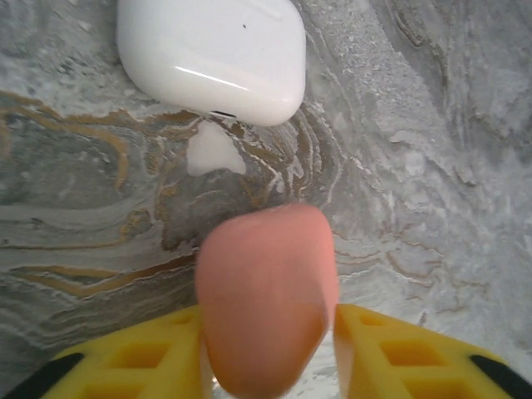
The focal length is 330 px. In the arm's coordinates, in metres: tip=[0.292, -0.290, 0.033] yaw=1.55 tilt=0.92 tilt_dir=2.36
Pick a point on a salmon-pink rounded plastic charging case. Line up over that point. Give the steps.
Salmon-pink rounded plastic charging case: at (266, 274)
Where the gripper would land: (271, 320)
Offset right in the image: about -0.011 m
Offset up in the image: about 0.014 m
Image right, in the arm's axes = (cos(yaw), sin(yaw)) = (cos(1.55), sin(1.55)) = (0.021, 1.000)
Image up, in the arm's axes = (-sin(yaw), cos(yaw)) = (-1.000, 0.021)
Move = offset right * image right + offset up * image up = -0.011 * (0.021, 1.000) + 0.014 * (-1.000, 0.021) = (-0.014, -0.011) m
Target = tip + move = (0.292, -0.290) + (-0.014, -0.011) = (0.278, -0.301) m
Length of the move = sqrt((-0.014)^2 + (-0.011)^2) = 0.018 m
Lined up already (within 0.02 m)? 0.018 < 0.02, so yes
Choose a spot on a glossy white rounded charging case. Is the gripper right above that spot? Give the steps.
Glossy white rounded charging case: at (212, 54)
Where the gripper would land: (271, 320)
Offset right in the image: about -0.024 m
Offset up in the image: about 0.070 m
Image right, in the arm's axes = (cos(yaw), sin(yaw)) = (cos(1.55), sin(1.55)) = (0.021, 1.000)
Image up, in the arm's axes = (-sin(yaw), cos(yaw)) = (-1.000, 0.021)
Move = offset right * image right + offset up * image up = -0.024 * (0.021, 1.000) + 0.070 * (-1.000, 0.021) = (-0.071, -0.023) m
Target = tip + move = (0.292, -0.290) + (-0.071, -0.023) = (0.221, -0.313) m
Length of the move = sqrt((-0.071)^2 + (-0.023)^2) = 0.075 m
Lined up (within 0.02 m)? 0.075 >= 0.02, so no
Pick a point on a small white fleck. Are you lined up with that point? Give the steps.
Small white fleck: at (215, 151)
Where the gripper would land: (271, 320)
Offset right in the image: about -0.010 m
Offset up in the image: about 0.052 m
Image right, in the arm's axes = (cos(yaw), sin(yaw)) = (cos(1.55), sin(1.55)) = (0.021, 1.000)
Image up, in the arm's axes = (-sin(yaw), cos(yaw)) = (-1.000, 0.021)
Move = offset right * image right + offset up * image up = -0.010 * (0.021, 1.000) + 0.052 * (-1.000, 0.021) = (-0.052, -0.009) m
Target = tip + move = (0.292, -0.290) + (-0.052, -0.009) = (0.240, -0.299) m
Length of the move = sqrt((-0.052)^2 + (-0.009)^2) = 0.053 m
Lined up (within 0.02 m)? 0.053 >= 0.02, so no
